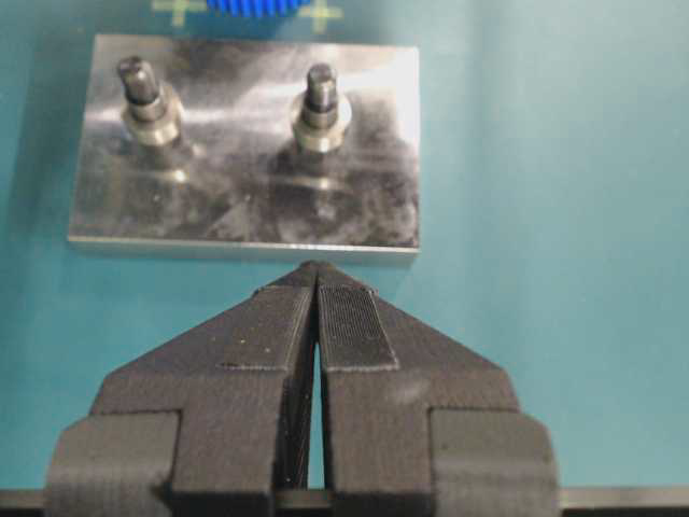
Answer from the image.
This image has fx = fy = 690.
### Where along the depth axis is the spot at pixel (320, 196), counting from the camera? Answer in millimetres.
295 millimetres

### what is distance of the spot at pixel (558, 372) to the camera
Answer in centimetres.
30 centimetres

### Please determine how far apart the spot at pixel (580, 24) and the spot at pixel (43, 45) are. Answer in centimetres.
27 centimetres

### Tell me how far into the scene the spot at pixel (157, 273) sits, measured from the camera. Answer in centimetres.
30 centimetres

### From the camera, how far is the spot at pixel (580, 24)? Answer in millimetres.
352 millimetres

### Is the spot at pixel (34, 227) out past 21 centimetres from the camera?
Yes

